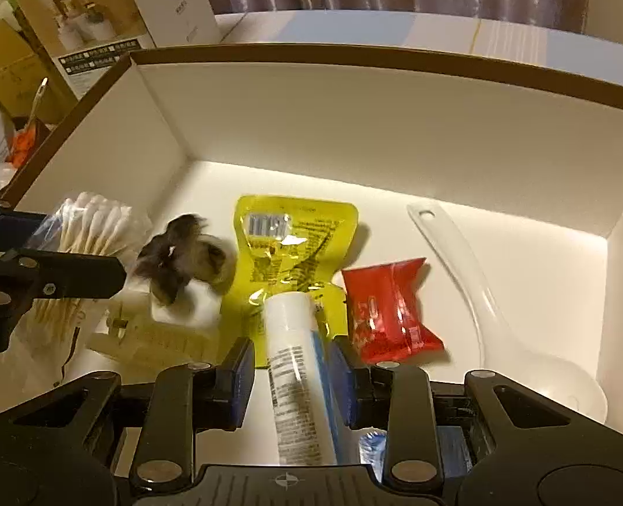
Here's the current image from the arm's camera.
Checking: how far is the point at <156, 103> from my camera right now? About 29.8 centimeters.
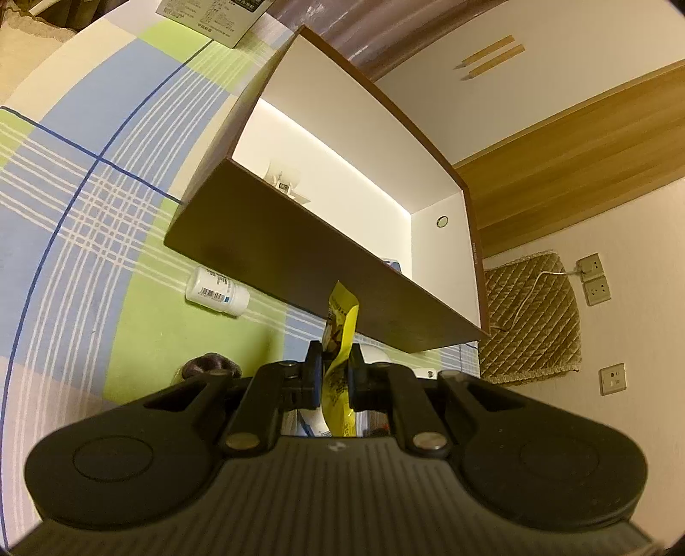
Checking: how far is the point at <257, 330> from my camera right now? About 26.7 centimeters.
